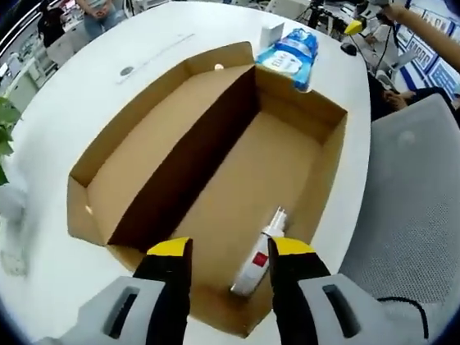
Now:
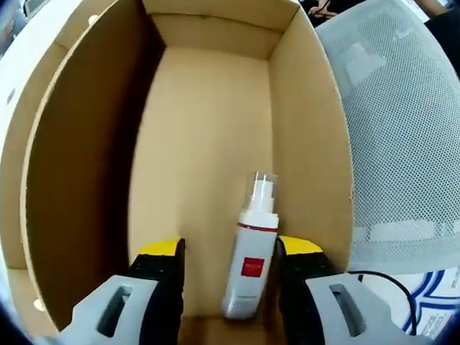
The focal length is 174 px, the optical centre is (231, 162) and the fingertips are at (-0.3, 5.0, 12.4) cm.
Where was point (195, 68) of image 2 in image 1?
[273, 133]
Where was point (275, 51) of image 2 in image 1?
[326, 138]
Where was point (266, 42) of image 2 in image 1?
[322, 130]
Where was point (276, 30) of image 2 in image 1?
[330, 125]
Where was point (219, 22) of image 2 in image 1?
[295, 108]
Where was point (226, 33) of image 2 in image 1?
[298, 116]
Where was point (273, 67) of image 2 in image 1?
[321, 149]
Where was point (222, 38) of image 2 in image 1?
[295, 118]
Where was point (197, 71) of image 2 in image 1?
[273, 136]
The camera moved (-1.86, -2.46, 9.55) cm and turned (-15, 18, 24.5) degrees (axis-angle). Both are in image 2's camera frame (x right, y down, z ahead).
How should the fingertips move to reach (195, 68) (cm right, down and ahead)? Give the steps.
Match in image 1: (273, 133)
Lens distortion: too large to triangulate
Depth ≈ 16.0 cm
Right of the camera ≈ -3.8 cm
Down from the camera ≈ -9.8 cm
Offset = (right, down, depth) - fingertips = (-3.8, -9.8, 16.0) - (-0.3, 5.0, 12.4) = (-3.5, -14.8, 3.6) cm
Between the fingers? no
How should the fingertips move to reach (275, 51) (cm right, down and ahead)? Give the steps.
Match in image 1: (326, 138)
Lens distortion: too large to triangulate
Depth ≈ 16.1 cm
Right of the camera ≈ 5.0 cm
Down from the camera ≈ -12.4 cm
Offset = (right, down, depth) - fingertips = (5.0, -12.4, 16.1) - (-0.3, 5.0, 12.4) = (5.3, -17.4, 3.7) cm
Between the fingers? no
